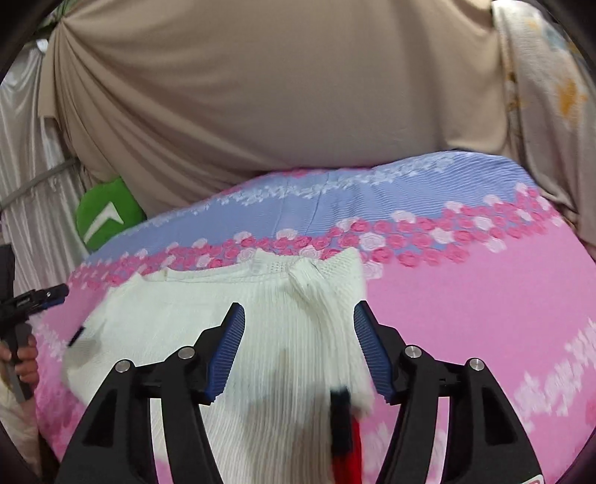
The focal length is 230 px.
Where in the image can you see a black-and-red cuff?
[345,432]

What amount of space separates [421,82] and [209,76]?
1.566ft

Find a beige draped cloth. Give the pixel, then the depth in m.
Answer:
[279,93], 0.417 m

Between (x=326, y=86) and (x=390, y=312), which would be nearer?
(x=390, y=312)

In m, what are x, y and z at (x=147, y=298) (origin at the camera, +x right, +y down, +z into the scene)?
(-0.222, 0.071, 0.277)

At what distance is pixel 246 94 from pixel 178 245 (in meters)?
0.370

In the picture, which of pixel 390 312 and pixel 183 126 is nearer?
pixel 390 312

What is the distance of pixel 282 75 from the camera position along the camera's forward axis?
0.387 m

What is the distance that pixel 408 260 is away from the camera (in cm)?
26.7

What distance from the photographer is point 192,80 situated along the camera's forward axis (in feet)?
1.265

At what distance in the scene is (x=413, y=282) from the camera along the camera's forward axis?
0.790 ft

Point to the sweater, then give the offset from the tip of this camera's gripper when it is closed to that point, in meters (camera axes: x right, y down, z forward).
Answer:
(209, 309), offset (-0.103, 0.031, 0.109)

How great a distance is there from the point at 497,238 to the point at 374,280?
0.683 feet

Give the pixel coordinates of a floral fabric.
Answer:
(551, 86)

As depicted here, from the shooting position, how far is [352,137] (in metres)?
0.479

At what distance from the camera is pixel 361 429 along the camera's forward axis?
138 mm

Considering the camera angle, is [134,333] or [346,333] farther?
[134,333]

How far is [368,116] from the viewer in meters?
0.438

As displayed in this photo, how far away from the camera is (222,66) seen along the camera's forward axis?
1.200ft

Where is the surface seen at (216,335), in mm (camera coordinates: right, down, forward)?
(-35, 36, 87)

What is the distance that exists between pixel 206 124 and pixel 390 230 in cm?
49.1
